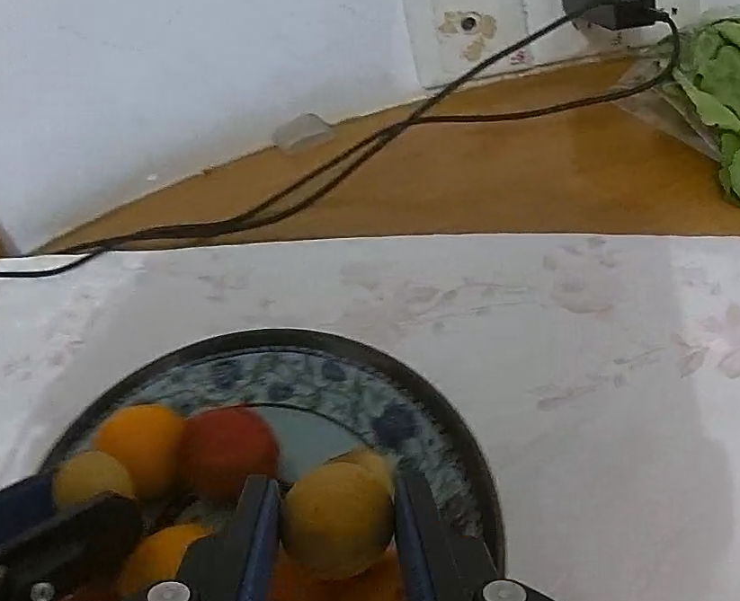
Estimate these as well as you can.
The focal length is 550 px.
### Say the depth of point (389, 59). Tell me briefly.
About 0.359 metres from the camera.

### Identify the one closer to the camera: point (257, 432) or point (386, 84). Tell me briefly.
Going with point (257, 432).

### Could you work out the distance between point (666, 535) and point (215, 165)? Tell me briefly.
0.349 metres or so.

